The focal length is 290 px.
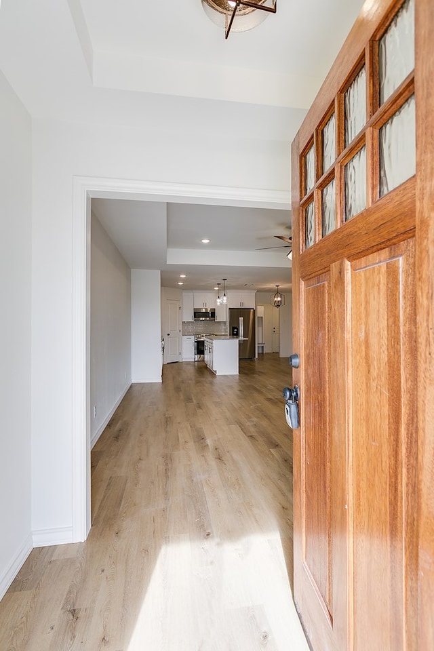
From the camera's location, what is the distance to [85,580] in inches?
58.6

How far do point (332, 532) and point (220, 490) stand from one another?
1.49 m

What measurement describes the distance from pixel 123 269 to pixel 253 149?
3.79 meters

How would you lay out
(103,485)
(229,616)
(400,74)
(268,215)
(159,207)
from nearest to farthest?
1. (400,74)
2. (229,616)
3. (103,485)
4. (159,207)
5. (268,215)

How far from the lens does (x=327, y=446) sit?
101 centimetres

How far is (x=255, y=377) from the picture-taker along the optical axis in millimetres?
7043

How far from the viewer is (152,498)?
218cm

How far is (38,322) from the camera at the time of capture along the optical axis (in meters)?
1.71

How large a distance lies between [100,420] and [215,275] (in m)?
4.46

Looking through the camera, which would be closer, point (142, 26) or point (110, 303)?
point (142, 26)

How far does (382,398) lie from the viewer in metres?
0.72

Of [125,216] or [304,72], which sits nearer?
[304,72]

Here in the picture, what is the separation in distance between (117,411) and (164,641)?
331 cm

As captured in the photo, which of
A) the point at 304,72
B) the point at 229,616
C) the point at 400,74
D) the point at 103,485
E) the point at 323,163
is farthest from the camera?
the point at 103,485

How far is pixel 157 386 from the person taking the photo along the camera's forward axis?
236 inches

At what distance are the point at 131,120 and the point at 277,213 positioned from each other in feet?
7.83

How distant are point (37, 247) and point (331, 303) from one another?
1651 millimetres

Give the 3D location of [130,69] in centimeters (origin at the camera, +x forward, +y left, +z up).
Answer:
(148, 44, 129)

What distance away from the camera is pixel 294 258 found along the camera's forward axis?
1368 mm

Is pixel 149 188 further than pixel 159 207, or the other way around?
pixel 159 207

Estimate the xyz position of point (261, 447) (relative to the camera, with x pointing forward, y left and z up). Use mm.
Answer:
(3045, -461, -1270)

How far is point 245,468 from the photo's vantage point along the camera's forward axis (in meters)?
2.61

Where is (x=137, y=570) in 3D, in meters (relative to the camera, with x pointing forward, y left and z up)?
(1.54, 0.41, -1.28)
